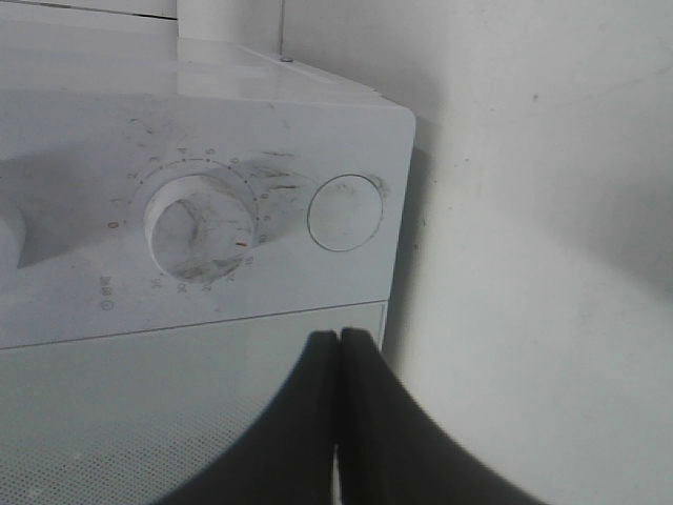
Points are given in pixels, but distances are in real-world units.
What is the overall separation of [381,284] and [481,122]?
0.282 ft

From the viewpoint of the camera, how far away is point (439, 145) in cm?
23.8

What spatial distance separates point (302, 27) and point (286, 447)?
0.366 m

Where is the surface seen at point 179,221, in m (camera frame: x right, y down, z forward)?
(-0.054, -0.004, 0.182)

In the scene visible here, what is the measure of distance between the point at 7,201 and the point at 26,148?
1.8cm

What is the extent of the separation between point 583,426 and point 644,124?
3.79 inches

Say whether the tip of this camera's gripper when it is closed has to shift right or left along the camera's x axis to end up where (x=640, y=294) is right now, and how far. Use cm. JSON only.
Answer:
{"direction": "right", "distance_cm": 8.6}

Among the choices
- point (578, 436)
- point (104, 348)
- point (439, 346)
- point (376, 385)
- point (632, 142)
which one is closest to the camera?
point (376, 385)

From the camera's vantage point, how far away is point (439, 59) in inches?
9.24

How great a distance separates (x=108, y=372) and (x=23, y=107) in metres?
0.105

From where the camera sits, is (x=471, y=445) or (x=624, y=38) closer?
(x=624, y=38)

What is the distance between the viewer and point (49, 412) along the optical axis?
20.8 cm

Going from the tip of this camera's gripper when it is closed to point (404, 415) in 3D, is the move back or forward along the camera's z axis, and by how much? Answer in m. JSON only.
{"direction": "back", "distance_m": 0.039}

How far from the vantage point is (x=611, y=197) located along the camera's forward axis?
0.158 meters

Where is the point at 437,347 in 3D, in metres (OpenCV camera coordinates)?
(0.048, 0.054, 0.246)

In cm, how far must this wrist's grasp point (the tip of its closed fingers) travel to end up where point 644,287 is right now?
9.3

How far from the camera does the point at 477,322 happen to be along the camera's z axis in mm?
218

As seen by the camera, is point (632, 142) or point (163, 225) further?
point (163, 225)

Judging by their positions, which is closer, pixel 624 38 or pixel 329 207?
pixel 624 38

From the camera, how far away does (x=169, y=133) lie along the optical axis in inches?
7.29

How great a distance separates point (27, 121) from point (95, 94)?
0.072 ft

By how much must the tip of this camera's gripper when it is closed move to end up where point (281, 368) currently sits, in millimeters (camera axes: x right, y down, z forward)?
(-26, 32, 124)

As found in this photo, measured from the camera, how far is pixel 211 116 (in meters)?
0.189

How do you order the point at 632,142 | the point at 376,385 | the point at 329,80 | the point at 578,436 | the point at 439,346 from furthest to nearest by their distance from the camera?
1. the point at 329,80
2. the point at 439,346
3. the point at 578,436
4. the point at 632,142
5. the point at 376,385

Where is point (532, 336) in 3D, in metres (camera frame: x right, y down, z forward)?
(0.071, 0.037, 0.190)

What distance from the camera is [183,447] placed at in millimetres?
241

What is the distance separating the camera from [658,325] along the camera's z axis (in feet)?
0.480
